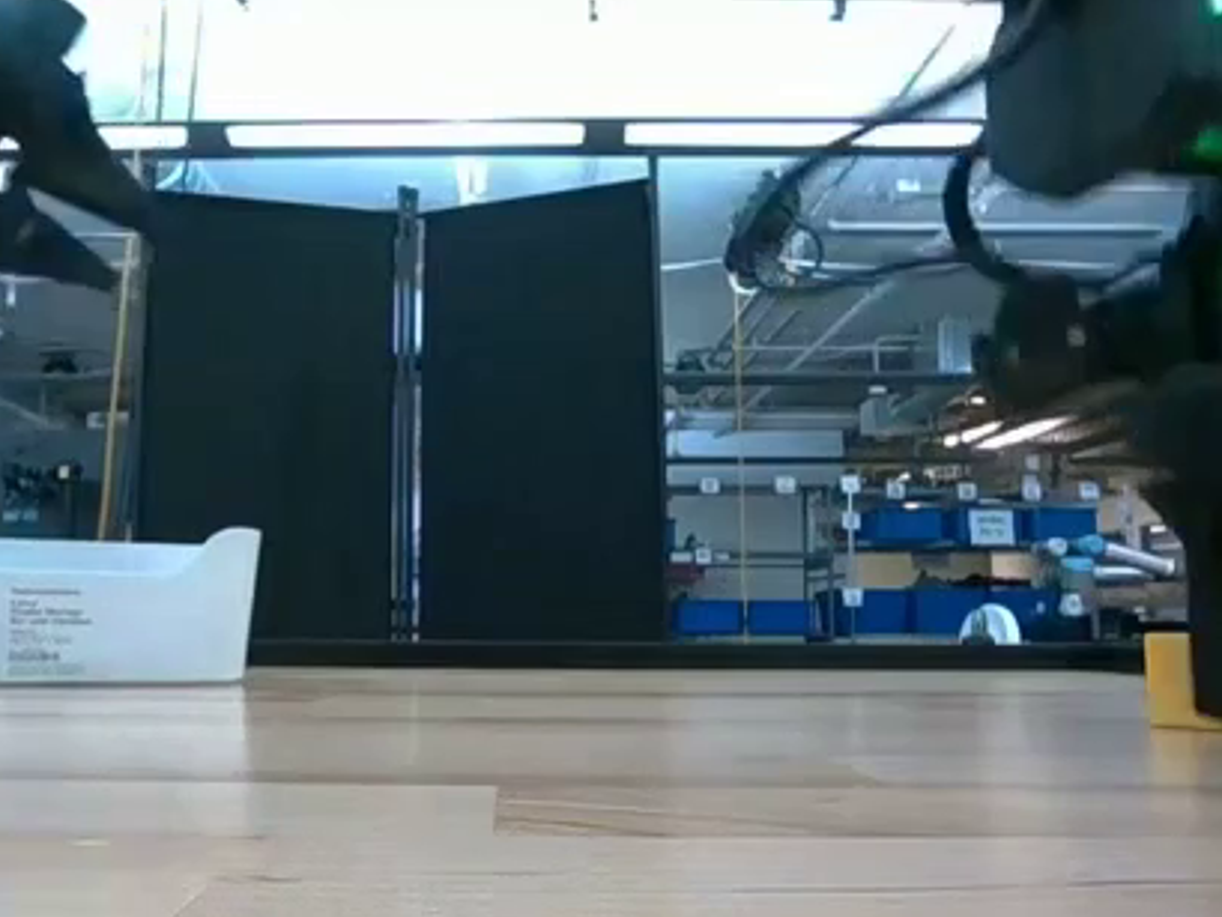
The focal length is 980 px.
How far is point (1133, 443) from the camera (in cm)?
24.9
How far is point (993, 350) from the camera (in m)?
0.309
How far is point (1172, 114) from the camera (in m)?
0.250
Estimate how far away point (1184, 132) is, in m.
0.256
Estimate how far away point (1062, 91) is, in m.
0.259
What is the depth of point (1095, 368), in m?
0.308
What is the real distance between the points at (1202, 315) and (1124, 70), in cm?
9.2
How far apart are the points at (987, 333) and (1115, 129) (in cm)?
8.0
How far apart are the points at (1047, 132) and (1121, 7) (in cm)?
3.2
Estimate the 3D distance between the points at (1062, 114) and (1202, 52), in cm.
3.1
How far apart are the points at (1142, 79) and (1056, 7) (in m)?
0.039
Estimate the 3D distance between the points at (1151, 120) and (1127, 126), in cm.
0.6
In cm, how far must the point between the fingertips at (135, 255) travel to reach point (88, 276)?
3.5
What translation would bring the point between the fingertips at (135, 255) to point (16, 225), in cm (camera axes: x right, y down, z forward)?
-6.3, -1.6, 0.1
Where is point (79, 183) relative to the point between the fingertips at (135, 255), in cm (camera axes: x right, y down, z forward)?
-0.2, -1.5, -6.5
